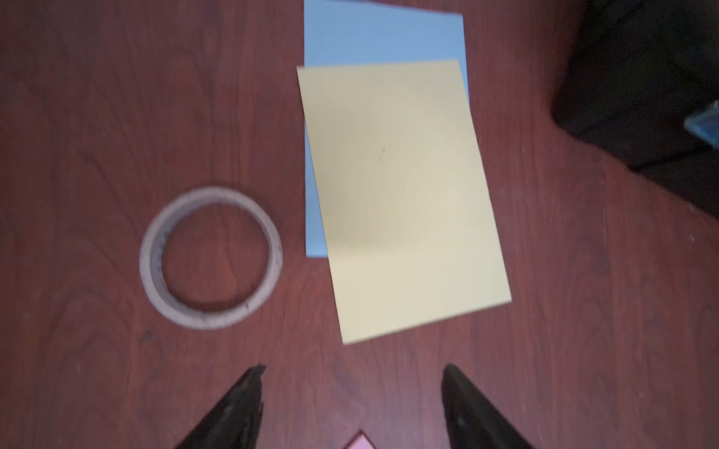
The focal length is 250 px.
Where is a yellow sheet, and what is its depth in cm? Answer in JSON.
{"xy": [401, 202], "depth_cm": 21.4}
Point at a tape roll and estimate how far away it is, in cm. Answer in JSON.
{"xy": [210, 257], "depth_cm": 18.9}
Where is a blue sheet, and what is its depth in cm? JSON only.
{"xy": [381, 34], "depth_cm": 22.9}
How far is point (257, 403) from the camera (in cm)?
8.7
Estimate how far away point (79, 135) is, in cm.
18.8
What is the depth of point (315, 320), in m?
0.19
